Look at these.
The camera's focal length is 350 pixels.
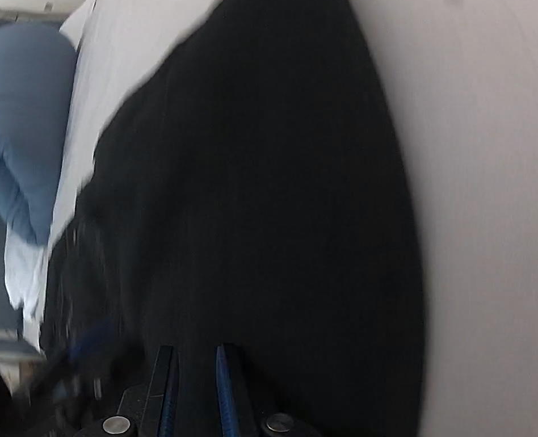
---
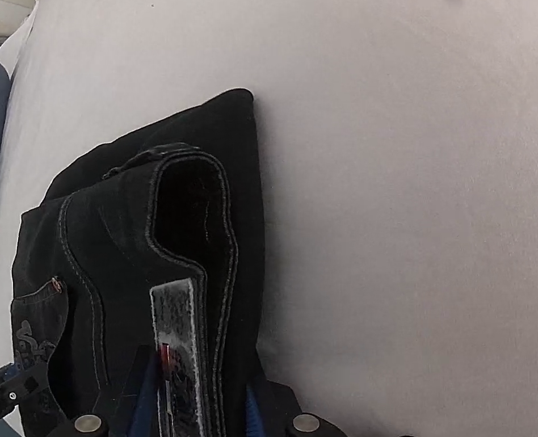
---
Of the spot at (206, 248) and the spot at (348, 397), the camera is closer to the spot at (348, 397).
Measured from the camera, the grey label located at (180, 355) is 4.0 inches away.
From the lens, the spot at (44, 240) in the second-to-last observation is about 36.0 inches away.
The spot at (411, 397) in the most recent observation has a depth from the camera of 3.3 inches.
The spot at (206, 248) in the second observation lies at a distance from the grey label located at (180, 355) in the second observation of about 1.4 inches.
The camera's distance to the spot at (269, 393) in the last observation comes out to 3.5 inches.
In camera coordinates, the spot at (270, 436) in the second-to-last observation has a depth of 2.8 inches.
